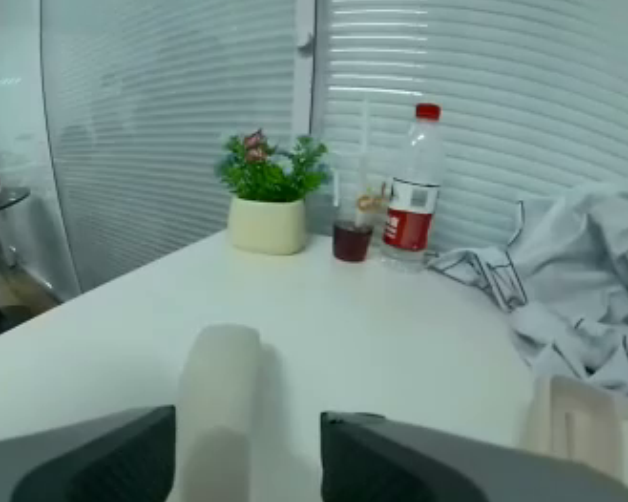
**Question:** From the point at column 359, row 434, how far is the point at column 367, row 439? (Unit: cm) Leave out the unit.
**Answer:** 0.4

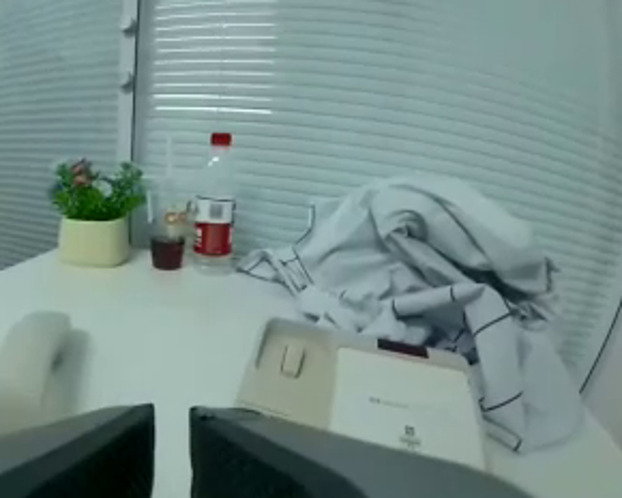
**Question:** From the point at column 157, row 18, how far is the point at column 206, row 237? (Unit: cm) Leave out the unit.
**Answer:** 42.8

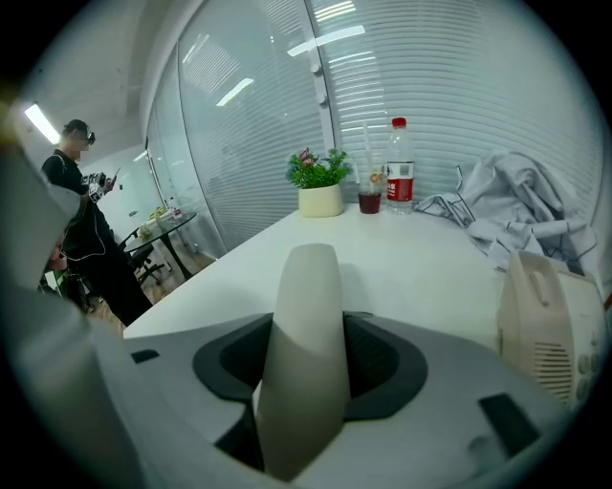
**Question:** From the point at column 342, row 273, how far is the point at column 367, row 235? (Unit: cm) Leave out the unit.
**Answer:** 11.5

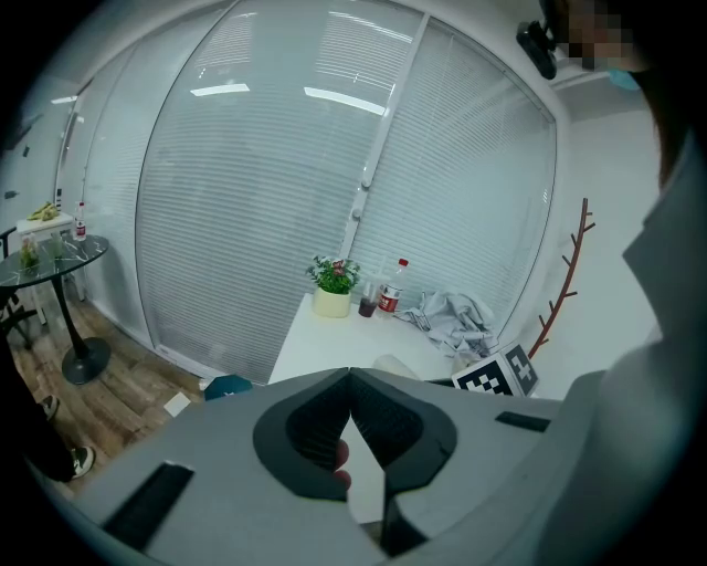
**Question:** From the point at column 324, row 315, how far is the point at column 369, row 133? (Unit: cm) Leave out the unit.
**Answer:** 64.7

